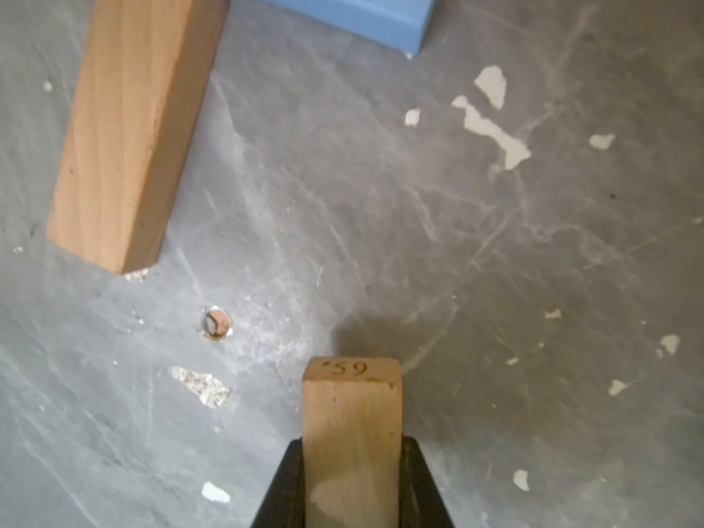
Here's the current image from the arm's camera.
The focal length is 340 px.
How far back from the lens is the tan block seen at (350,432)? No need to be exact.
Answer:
8 centimetres
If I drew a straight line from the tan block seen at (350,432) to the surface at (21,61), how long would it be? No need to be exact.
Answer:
13 centimetres
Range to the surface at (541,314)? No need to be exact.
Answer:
10 centimetres
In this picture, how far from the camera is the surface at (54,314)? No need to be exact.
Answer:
11 centimetres
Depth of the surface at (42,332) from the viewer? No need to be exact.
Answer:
11 centimetres
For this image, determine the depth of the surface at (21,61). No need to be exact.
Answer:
10 centimetres
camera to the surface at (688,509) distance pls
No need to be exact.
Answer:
10 centimetres
